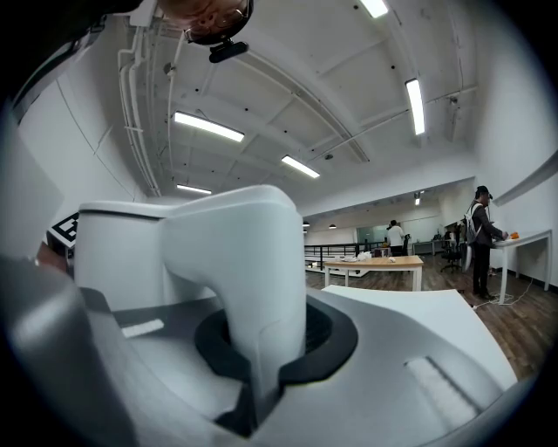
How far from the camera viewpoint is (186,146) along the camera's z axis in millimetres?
2759

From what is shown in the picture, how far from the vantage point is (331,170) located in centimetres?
384.8

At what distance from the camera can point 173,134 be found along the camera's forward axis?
2280mm

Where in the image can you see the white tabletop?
(411,306)

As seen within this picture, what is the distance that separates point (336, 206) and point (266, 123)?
2.87 metres

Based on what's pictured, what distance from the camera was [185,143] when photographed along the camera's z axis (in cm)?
264.6

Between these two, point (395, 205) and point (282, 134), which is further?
point (395, 205)

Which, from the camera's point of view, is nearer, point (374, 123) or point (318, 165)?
point (374, 123)

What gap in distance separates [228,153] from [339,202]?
343.8cm

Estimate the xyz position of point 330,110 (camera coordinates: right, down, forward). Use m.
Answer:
(0.831, -1.872, 1.779)

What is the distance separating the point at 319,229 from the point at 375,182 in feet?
9.43

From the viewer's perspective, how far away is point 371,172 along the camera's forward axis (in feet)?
9.76

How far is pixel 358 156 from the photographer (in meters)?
2.91

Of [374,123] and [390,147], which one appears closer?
[374,123]

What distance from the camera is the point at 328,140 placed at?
2621 mm

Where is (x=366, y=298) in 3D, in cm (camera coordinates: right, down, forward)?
(28.9, 26.2, 36.2)

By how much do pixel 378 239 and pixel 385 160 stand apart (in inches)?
119.51

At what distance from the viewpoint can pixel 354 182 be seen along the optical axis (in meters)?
3.35

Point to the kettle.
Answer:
(119, 252)
